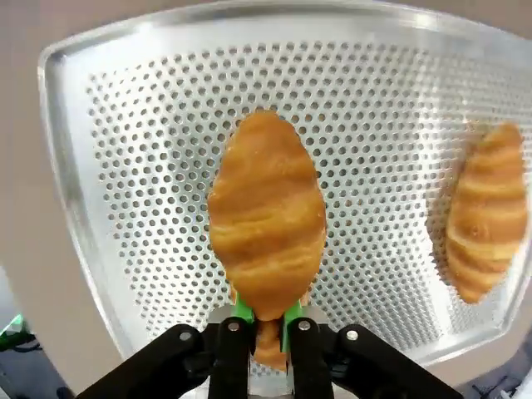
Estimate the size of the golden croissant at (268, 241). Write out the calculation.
Actual span ~ 8.4 cm
Endpoints: (260, 112), (273, 320)
Span in the image = sqrt((273 - 260)**2 + (320 - 112)**2) = 208 px
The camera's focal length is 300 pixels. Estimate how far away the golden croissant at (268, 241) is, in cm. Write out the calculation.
Depth = focal length * actual span / span in the image = 300 * 8.4 / 208 = 12.1 cm
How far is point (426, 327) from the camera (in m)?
0.240
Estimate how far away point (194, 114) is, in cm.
16.7
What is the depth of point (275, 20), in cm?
14.9
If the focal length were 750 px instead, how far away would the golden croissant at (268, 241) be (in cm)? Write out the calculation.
Depth = focal length * actual span / span in the image = 750 * 8.4 / 208 = 30.3 cm
